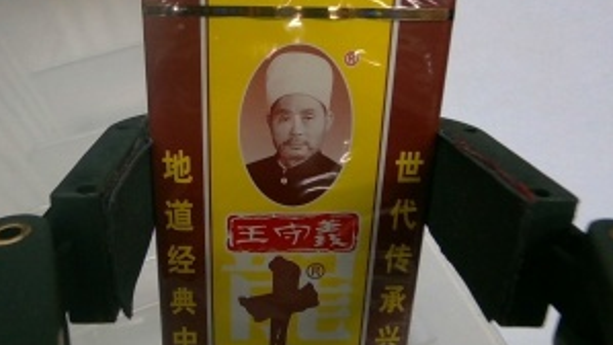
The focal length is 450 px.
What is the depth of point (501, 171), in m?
0.072
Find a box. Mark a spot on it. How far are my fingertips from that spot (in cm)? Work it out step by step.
Where the fingertips would meet: pixel (284, 151), depth ~ 11.4 cm
Box: pixel (296, 66), depth ~ 8.1 cm
Ahead = object depth - fingertip depth = 8.1 - 11.4 = -3.3 cm
Right of the fingertips ~ -0.1 cm
Down from the fingertips ~ -1.7 cm
Distance = sqrt(ahead**2 + right**2 + down**2) = sqrt((-3.3)**2 + (-0.1)**2 + (-1.7)**2) = 3.7 cm
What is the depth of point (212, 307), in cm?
9.1
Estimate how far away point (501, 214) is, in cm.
7.0
